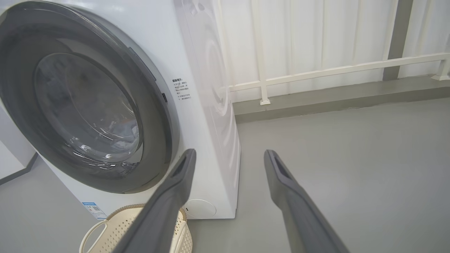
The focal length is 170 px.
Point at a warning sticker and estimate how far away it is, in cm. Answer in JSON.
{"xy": [180, 86], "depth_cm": 37.9}
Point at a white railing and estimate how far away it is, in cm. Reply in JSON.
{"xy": [296, 76], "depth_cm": 124.8}
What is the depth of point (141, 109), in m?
0.383
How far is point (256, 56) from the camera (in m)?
1.261
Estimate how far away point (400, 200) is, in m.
0.549
